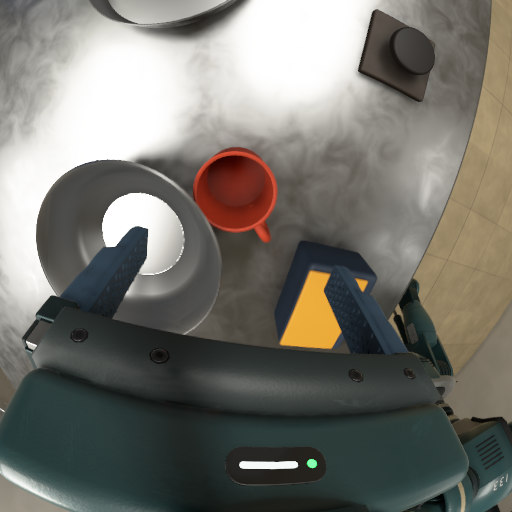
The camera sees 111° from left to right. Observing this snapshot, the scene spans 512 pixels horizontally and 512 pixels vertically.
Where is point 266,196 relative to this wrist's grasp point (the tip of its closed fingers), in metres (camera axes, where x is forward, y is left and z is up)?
(0.165, -0.021, 0.076)

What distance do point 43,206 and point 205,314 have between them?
25.0 cm

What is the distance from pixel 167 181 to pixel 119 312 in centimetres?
24.2

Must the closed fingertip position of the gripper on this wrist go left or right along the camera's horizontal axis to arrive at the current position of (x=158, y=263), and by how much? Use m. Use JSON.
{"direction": "left", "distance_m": 0.145}

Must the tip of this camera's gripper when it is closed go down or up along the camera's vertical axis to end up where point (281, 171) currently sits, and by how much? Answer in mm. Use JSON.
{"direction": "up", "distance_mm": 119}

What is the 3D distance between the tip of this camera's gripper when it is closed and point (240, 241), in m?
0.24

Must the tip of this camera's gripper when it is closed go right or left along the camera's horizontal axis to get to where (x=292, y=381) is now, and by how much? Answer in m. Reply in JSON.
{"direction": "right", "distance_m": 0.017}

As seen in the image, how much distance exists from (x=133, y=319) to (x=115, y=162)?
0.24m

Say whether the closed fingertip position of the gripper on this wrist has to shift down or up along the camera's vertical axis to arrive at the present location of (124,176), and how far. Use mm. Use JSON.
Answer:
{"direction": "up", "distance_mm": 108}

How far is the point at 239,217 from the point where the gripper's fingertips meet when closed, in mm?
179

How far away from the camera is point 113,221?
359 mm

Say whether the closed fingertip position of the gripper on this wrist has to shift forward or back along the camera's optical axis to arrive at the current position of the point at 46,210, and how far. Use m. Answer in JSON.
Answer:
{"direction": "forward", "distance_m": 0.103}

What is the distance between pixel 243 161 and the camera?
0.33 m

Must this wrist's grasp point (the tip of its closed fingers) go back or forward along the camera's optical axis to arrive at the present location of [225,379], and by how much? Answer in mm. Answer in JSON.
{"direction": "back", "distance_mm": 98}

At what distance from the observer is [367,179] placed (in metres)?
0.36

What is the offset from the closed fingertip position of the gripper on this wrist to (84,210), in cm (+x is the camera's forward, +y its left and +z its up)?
(17.4, 24.1, 6.9)

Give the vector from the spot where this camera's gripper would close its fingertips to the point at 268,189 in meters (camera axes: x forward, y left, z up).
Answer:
(0.161, -0.023, 0.084)

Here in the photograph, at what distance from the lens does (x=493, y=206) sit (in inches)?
53.01

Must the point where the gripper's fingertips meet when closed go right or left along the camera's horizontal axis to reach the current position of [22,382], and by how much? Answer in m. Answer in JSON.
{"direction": "left", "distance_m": 0.040}

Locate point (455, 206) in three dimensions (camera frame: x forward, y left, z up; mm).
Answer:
(1341, -1276, 317)
